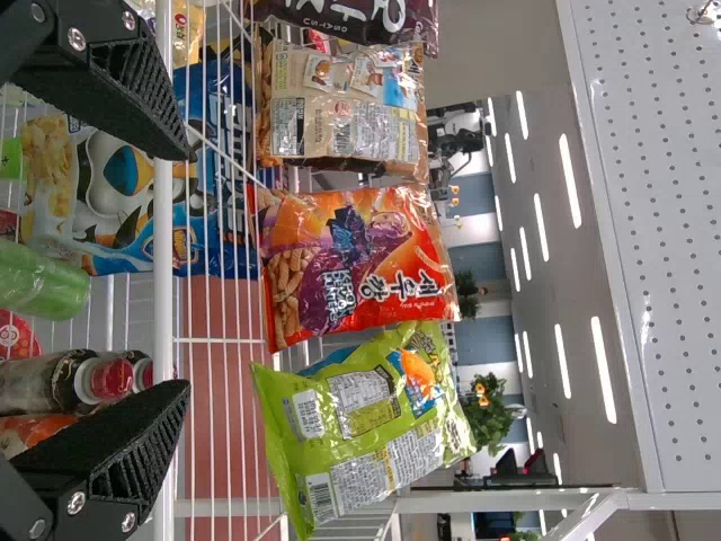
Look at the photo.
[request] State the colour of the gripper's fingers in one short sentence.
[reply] The gripper's fingers are black.
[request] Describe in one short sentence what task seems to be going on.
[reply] A gripper seems to be reaching toward packaged goods on a wire shelf, perhaps to pick or stock them.
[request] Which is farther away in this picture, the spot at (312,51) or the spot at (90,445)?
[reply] The spot at (312,51)
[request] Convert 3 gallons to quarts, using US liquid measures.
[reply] 12 quarts
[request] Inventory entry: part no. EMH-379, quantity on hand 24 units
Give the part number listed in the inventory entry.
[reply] EMH-379
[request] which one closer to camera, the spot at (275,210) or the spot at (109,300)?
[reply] The spot at (275,210)
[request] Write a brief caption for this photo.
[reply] Gripper at a wire snack shelf
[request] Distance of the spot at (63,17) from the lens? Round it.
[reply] 10 centimetres
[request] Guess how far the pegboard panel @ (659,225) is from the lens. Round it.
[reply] 44 centimetres
